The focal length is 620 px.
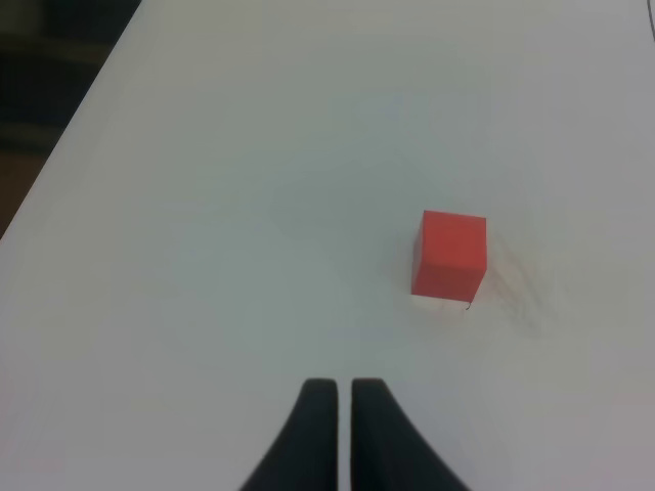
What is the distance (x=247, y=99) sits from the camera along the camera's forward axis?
47.9 cm

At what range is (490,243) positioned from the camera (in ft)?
1.36

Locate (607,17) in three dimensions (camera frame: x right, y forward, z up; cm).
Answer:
(25.5, 58.1, 21.5)

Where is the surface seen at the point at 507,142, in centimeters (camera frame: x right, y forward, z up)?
(13.1, 47.0, 8.0)

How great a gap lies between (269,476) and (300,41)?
0.49 metres

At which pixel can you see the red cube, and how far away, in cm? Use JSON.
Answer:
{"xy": [449, 257], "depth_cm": 36.3}

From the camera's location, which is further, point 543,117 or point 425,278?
point 543,117

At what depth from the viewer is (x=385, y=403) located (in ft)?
0.34

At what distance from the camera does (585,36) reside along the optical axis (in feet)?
1.84

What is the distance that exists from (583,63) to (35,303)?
1.518 ft

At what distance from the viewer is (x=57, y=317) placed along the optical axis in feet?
1.20

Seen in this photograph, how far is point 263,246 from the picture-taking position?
402mm

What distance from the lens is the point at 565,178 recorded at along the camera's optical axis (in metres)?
0.45

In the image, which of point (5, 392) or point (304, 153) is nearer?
point (5, 392)

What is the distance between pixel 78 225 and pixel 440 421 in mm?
255

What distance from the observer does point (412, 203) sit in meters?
0.43

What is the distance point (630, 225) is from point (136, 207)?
0.34 meters

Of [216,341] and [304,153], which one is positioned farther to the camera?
[304,153]
